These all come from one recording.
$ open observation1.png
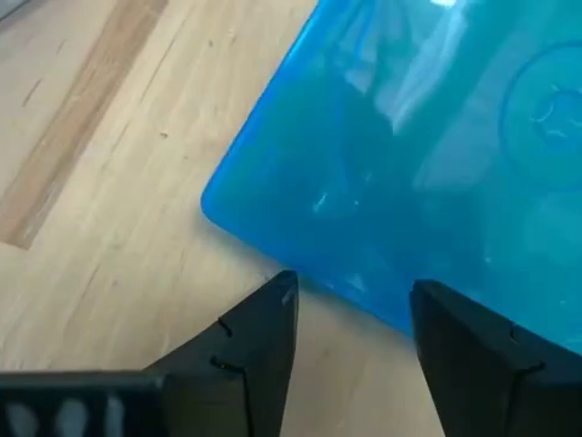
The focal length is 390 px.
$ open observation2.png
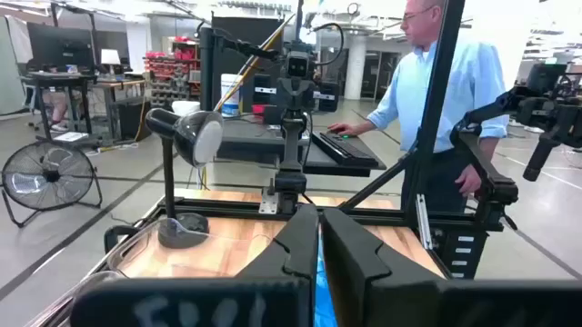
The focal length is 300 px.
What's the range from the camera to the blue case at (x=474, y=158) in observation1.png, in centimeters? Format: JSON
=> {"estimate_cm": 11}
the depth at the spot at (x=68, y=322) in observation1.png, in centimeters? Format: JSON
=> {"estimate_cm": 9}
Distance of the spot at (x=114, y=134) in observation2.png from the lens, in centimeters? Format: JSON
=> {"estimate_cm": 376}
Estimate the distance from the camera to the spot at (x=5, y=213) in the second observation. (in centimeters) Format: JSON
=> {"estimate_cm": 214}
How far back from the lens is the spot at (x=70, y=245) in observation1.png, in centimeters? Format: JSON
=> {"estimate_cm": 9}
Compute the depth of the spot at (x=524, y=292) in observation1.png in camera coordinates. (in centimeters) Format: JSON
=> {"estimate_cm": 11}
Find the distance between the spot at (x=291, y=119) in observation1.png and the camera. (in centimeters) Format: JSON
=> {"estimate_cm": 10}
